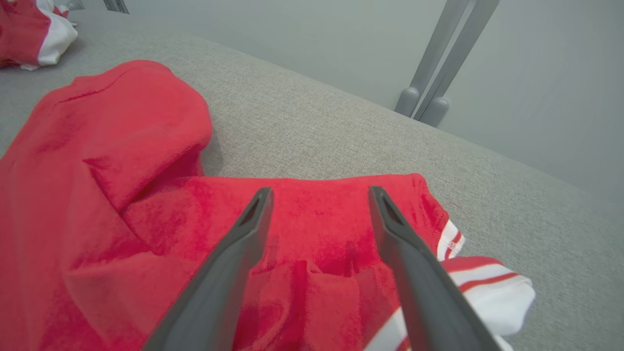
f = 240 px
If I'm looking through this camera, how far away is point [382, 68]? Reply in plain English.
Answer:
The depth is 537 mm.
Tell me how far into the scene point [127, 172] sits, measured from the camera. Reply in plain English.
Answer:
About 123 mm from the camera.
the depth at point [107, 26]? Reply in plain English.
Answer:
About 342 mm from the camera.
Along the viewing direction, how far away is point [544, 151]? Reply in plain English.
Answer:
Depth: 484 mm.
